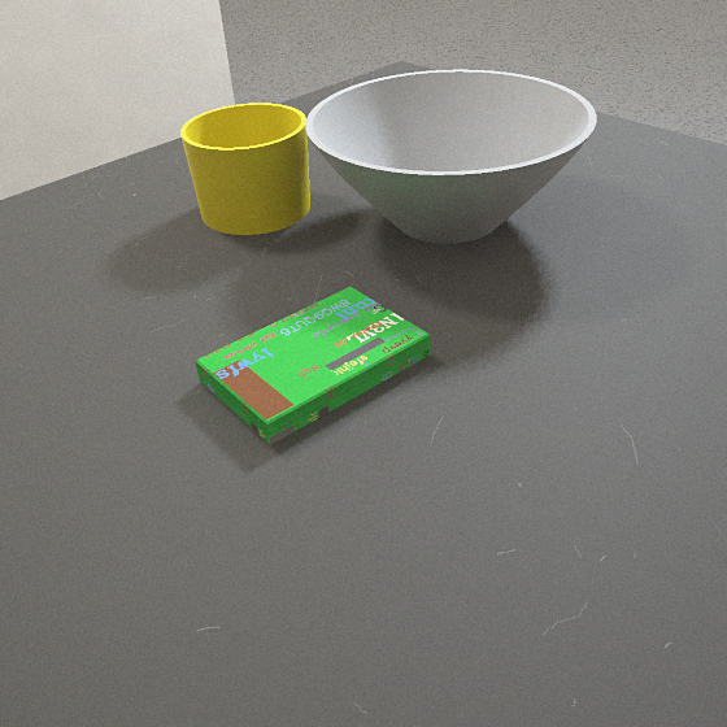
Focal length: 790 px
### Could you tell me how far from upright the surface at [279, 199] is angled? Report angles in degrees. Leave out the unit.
3

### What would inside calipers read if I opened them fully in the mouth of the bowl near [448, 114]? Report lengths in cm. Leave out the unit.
13.7

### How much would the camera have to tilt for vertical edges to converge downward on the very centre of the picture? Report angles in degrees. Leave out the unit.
53

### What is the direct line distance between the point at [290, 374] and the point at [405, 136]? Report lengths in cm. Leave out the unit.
20.2

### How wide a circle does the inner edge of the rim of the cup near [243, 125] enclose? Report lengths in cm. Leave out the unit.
6.3

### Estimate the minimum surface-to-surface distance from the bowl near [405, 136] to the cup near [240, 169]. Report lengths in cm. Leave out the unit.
0.8

